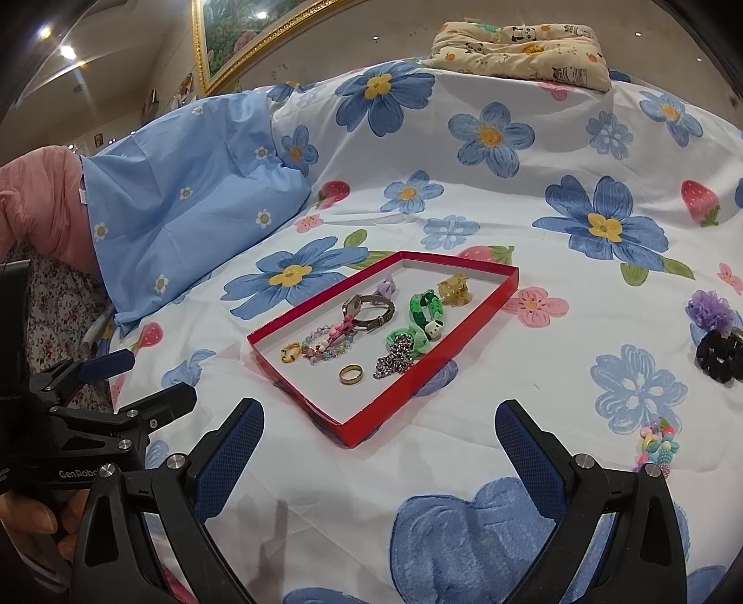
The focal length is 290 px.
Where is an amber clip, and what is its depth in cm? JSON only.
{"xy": [455, 289], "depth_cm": 33.4}
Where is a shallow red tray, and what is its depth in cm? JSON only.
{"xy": [458, 345], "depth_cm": 25.9}
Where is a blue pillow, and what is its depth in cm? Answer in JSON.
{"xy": [186, 186], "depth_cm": 65.8}
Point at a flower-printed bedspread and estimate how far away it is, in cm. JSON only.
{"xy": [465, 195], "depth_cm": 54.3}
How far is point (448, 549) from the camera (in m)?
0.108
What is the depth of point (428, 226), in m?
0.538
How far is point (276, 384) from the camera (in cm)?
26.4
